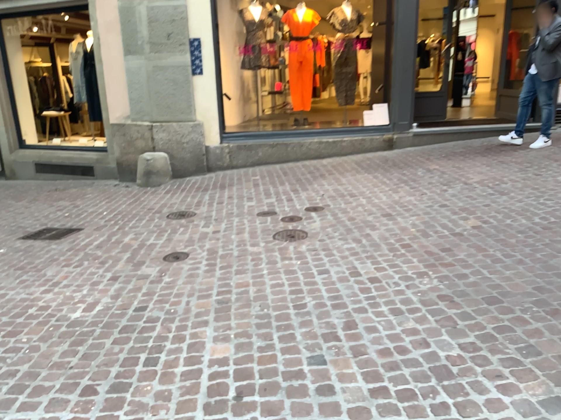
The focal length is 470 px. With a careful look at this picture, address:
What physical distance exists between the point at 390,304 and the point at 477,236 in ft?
4.04

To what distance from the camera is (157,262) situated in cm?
352

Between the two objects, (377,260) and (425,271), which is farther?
(377,260)

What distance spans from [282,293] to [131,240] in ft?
5.91

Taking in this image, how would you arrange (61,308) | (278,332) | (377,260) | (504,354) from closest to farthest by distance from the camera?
1. (504,354)
2. (278,332)
3. (61,308)
4. (377,260)

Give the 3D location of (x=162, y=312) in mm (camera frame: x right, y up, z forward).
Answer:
(-662, -599, 2732)

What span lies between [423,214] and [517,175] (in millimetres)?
1608

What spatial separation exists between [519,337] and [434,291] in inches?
22.4

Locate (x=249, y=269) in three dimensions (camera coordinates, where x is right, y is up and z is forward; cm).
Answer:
(-18, -41, 325)

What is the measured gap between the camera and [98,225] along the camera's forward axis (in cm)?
462

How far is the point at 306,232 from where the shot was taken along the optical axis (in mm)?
3889

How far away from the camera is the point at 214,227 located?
13.9 ft

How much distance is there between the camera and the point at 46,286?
10.6 feet

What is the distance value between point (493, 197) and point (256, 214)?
2189mm

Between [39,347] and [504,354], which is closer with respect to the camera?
[504,354]

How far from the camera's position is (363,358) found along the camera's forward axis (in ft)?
7.04

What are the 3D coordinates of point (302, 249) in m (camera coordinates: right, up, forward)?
(0.20, -0.29, 3.52)

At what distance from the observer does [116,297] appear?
2.98m

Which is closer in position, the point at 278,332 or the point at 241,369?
the point at 241,369

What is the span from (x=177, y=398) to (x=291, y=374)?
499 mm

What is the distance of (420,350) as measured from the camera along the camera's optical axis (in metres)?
2.17

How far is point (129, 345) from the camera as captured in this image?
240cm

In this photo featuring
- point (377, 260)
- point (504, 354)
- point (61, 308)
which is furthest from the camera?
point (377, 260)
